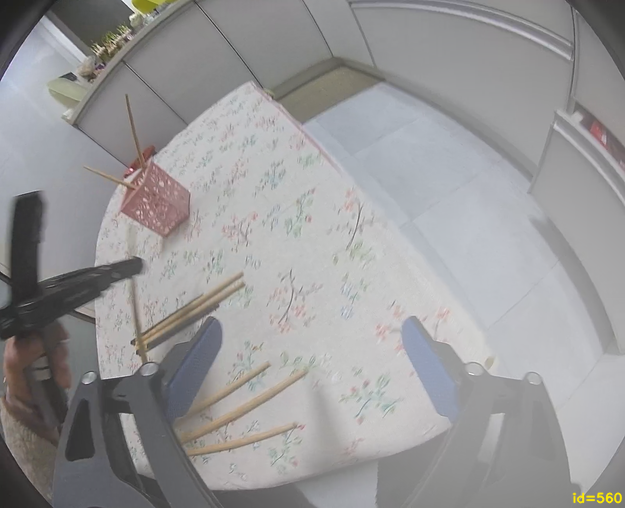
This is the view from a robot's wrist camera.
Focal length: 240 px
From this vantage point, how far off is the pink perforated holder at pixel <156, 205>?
I'd say 11.8 inches.
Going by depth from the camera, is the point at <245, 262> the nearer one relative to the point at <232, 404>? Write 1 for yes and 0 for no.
0
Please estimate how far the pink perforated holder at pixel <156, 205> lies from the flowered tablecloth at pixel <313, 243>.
They're about 10.1 inches apart.
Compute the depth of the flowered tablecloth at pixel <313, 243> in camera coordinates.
It's about 8.4 inches away.
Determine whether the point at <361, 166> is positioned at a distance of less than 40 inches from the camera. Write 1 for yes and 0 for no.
1
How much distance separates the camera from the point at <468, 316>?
I'd estimate 5.6 inches.
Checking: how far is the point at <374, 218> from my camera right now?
The depth is 7.7 inches.
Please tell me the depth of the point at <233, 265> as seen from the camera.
Estimated at 9.8 inches.
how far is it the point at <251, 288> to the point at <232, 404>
It's about 4.5 inches.
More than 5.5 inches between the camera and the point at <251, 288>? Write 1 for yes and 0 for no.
1
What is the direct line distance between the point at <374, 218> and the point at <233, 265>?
That's roughly 6.0 inches.
